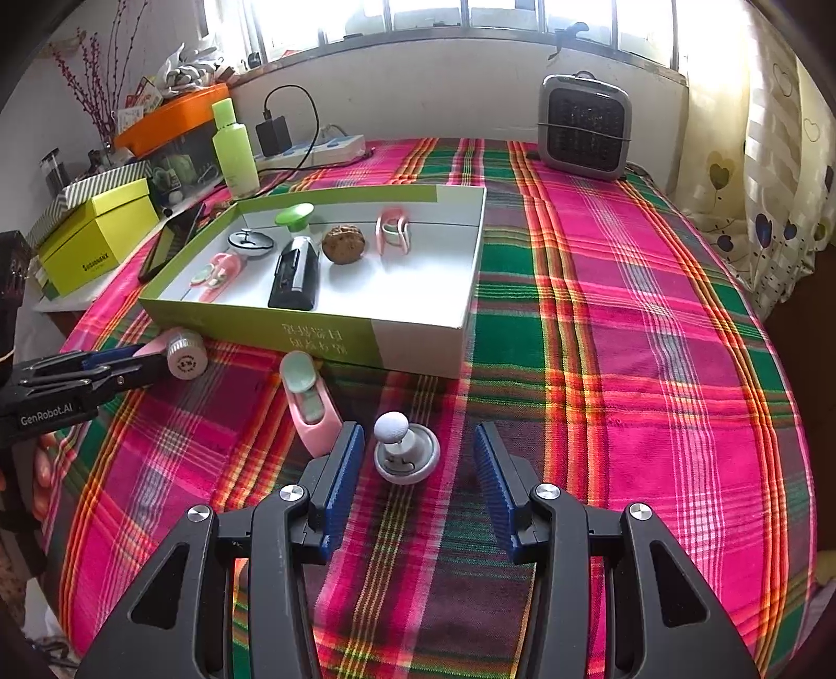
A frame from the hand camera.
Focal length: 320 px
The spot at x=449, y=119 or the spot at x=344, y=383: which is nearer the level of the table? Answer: the spot at x=344, y=383
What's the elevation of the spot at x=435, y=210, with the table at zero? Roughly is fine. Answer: approximately 15 mm
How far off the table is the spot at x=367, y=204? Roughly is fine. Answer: approximately 21 mm
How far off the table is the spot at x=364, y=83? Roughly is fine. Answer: approximately 114 mm
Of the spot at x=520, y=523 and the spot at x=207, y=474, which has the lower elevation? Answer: the spot at x=207, y=474
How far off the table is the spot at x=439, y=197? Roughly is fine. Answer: approximately 27 mm
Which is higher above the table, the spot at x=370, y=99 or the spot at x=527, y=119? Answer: the spot at x=370, y=99
